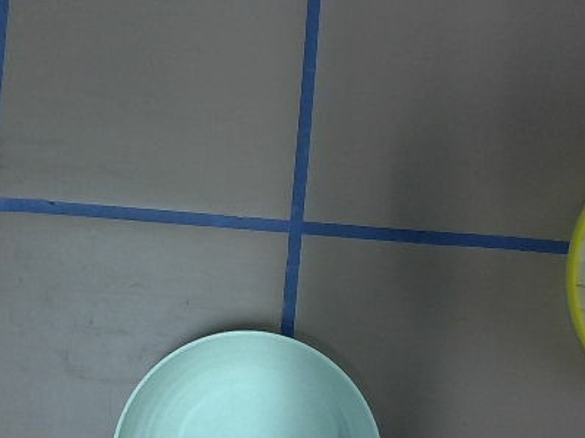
Judging from the image, how far is the spot at pixel (3, 377) from the spot at pixel (372, 375) in m? A rough figure will do. Reply in plain English.
It comes to 0.29m.
How much distance lies between the spot at pixel (467, 269) and the spot at pixel (73, 72), point to point in m? A rough figure will do. Reply in plain English.
Estimated: 0.34m.
Distance of the spot at pixel (73, 72) from the lens in m? A rough figure will do. Reply in plain English.
It's roughly 0.52m from the lens.
What's the distance from my viewpoint to the spot at pixel (3, 377) in m? A rough figure will do. Reply in plain English.
Estimated at 0.52m.
From where this photo was taken, how far away is the spot at pixel (459, 124) in m? A rough figure will do. Reply in plain English.
It's about 0.53m away.
Is the spot at pixel (514, 232) less than 0.2m from the camera?
Nope
What's the depth to the spot at pixel (372, 375) in m? A rough figure will do. Reply in plain English.
Roughly 0.52m.
